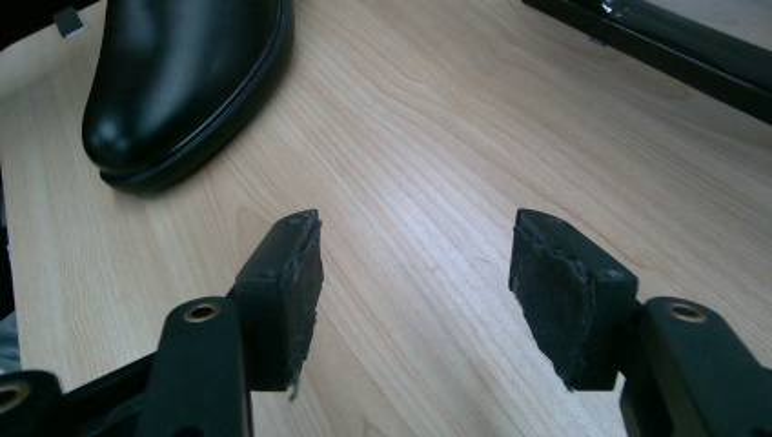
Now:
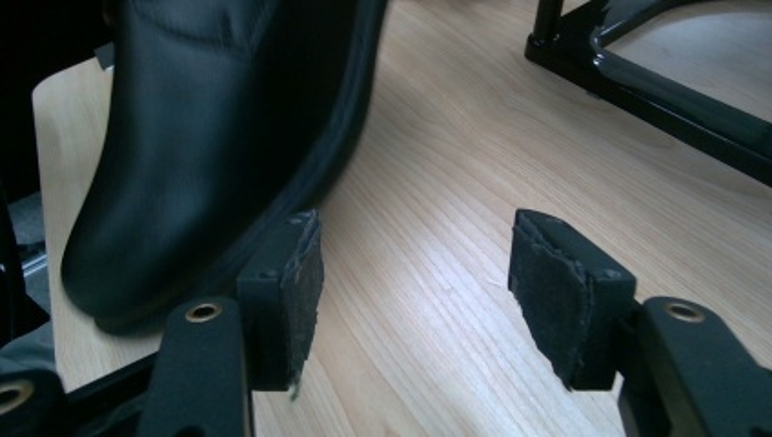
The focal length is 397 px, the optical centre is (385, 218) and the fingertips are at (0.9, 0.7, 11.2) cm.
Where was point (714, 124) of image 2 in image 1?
[737, 69]
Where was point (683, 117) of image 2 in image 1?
[701, 62]
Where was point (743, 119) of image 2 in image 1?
[769, 60]
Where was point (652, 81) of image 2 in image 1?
[666, 21]
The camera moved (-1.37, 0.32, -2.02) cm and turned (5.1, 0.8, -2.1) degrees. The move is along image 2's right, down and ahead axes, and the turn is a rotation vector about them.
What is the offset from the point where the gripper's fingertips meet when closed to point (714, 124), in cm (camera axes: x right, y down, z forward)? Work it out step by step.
In image 1: (737, 69)
Lens distortion: small
Corrected for the turn = (737, 69) rotated by (-5.1, -0.8, 2.1) degrees = (722, 122)
Shift in x = 722 - 714 = 8 px, too small to triangulate
Estimated depth ~ 22.0 cm
Right of the camera ~ 18.5 cm
Down from the camera ~ -5.2 cm
Offset = (right, down, depth) - fingertips = (18.5, -5.2, 22.0) - (0.9, 0.7, 11.2) = (17.6, -5.9, 10.8) cm
Would closing now pinch that exact spot? no
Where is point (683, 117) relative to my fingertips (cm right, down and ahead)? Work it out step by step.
In image 1: (701, 62)
Lens distortion: small
Corrected for the turn = (701, 62) rotated by (-5.1, -0.8, 2.1) degrees = (688, 114)
Shift in x = 688 - 683 = 5 px, too small to triangulate
Estimated depth ~ 22.7 cm
Right of the camera ~ 17.3 cm
Down from the camera ~ -5.8 cm
Offset = (right, down, depth) - fingertips = (17.3, -5.8, 22.7) - (0.9, 0.7, 11.2) = (16.4, -6.5, 11.5) cm
Would closing now pinch that exact spot? no
